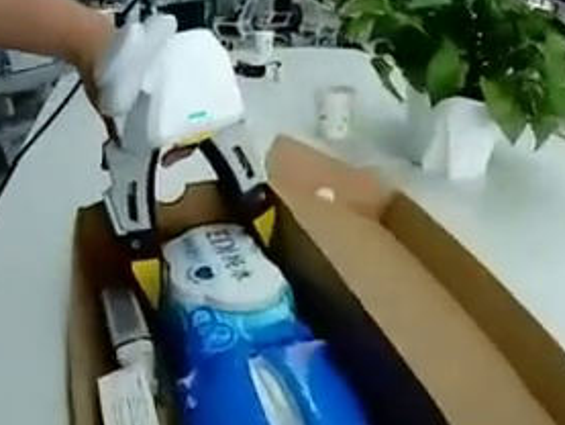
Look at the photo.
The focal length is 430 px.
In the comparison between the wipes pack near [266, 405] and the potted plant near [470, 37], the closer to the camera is the wipes pack.
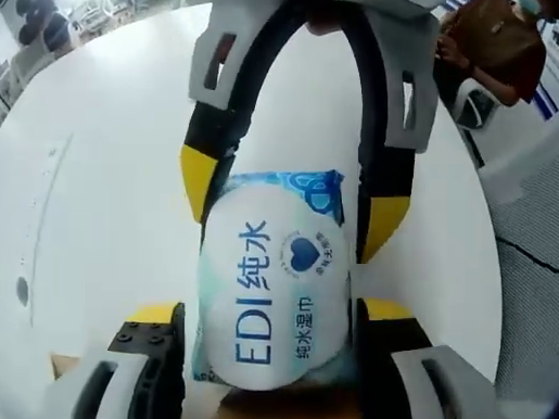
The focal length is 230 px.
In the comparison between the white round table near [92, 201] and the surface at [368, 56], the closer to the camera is the surface at [368, 56].
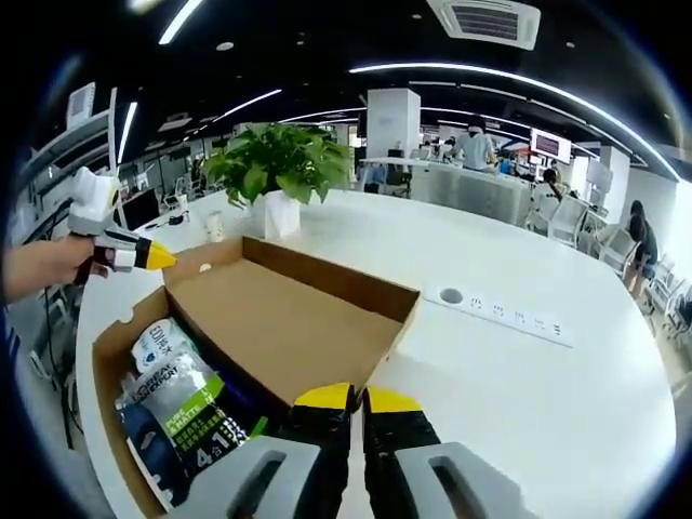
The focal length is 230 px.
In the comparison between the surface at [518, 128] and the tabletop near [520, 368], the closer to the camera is the tabletop near [520, 368].
